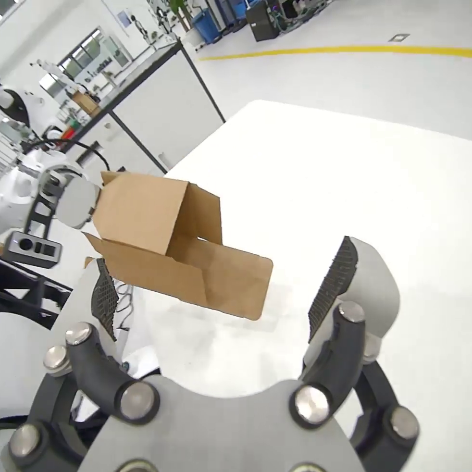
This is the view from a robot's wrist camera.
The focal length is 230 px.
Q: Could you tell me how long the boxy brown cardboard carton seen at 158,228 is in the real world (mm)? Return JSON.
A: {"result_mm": 213}
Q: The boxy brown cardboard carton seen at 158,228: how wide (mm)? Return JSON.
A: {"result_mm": 128}
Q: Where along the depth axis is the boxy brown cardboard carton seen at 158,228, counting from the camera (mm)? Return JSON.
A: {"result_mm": 227}
